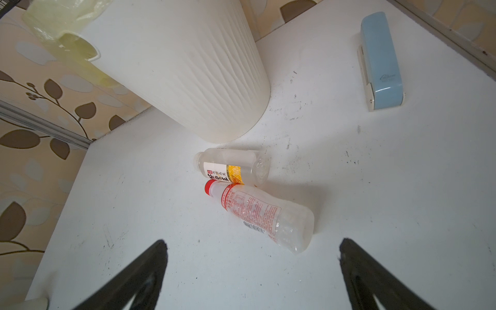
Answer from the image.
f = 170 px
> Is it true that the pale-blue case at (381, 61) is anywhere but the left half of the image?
yes
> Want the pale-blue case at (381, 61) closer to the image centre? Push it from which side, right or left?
right
